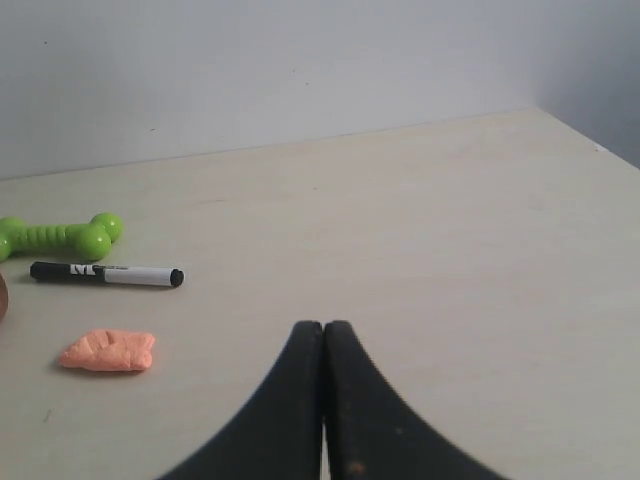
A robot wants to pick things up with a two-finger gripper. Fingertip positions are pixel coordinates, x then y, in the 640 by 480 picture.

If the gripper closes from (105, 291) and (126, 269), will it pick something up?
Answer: Yes

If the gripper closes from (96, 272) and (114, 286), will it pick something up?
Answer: No

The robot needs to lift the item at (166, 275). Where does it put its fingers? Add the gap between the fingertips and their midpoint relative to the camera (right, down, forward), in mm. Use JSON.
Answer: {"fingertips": [[68, 295], [107, 262]], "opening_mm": 49, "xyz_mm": [-208, 52, 451]}

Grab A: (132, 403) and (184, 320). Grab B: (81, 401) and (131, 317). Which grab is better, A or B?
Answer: B

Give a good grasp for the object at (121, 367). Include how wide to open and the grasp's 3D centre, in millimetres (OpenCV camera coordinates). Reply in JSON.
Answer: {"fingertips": [[90, 386], [122, 328]], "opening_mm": 55, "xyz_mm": [-156, 99, 367]}

